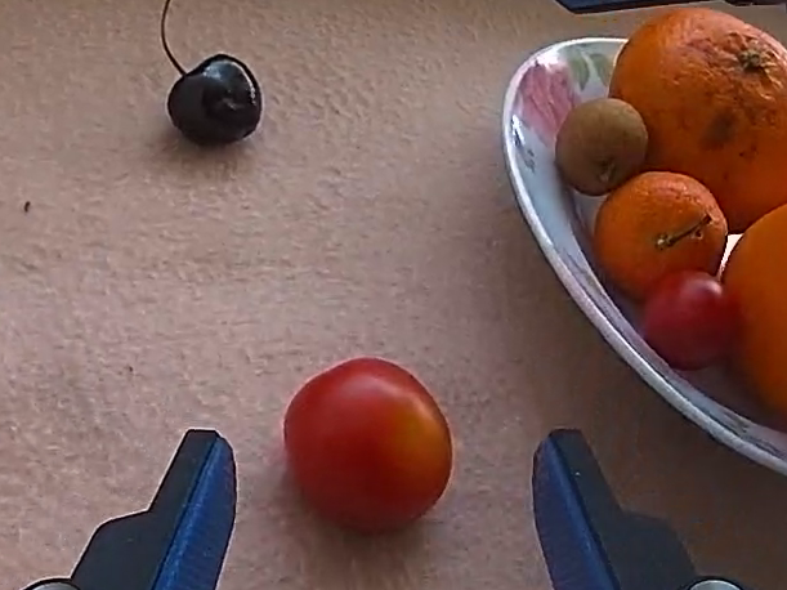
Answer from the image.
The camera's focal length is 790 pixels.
To carry something from the dark cherry at (215,99) over to the small mandarin at (658,235), which direction in the camera image does the arm travel, right or left?
Options: left | right

right

If the photo were rotated 180 degrees, would the small tomato at (689,318) be to the left or right of the red cherry tomato at (369,445)?
Options: right | left

left

Should I advise someone starting from the dark cherry at (215,99) to search to the right in the image for the red cherry tomato at (369,445)?
Options: no | yes

yes

